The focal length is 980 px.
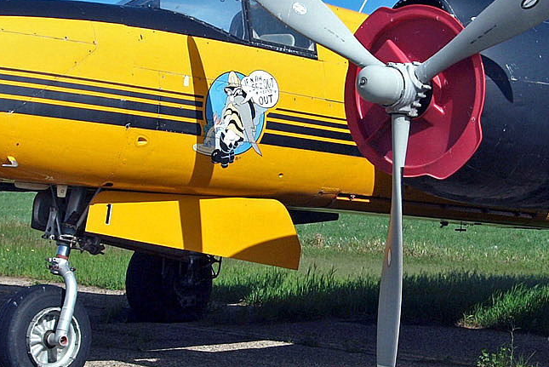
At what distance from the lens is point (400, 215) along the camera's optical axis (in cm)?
745

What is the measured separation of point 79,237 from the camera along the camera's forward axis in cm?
866

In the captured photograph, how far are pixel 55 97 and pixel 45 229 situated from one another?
133 cm

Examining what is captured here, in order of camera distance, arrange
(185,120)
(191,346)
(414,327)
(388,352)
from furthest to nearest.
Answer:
1. (414,327)
2. (191,346)
3. (185,120)
4. (388,352)

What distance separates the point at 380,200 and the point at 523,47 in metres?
2.99

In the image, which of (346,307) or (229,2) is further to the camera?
(346,307)

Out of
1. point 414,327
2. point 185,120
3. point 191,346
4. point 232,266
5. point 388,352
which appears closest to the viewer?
point 388,352

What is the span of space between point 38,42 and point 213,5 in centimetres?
182

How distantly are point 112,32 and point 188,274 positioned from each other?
17.8 feet

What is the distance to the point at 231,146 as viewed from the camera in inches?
344

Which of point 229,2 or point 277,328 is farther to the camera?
point 277,328

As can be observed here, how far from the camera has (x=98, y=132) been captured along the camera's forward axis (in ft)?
26.6

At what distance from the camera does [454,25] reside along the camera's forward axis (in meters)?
7.37

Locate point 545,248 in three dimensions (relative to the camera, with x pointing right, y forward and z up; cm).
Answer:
(914, 3256, -221)

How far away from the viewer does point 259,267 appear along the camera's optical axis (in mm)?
21938

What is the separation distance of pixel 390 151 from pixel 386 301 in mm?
1239

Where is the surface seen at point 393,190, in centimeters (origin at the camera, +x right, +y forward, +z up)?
(92, 753, -5)

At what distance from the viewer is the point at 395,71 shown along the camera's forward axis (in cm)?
731

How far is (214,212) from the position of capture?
354 inches

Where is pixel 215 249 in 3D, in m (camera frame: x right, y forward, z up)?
(-0.50, 8.83, -0.58)

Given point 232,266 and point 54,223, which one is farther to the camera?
point 232,266

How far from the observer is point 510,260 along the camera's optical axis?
971 inches

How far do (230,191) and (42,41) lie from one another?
7.22 ft
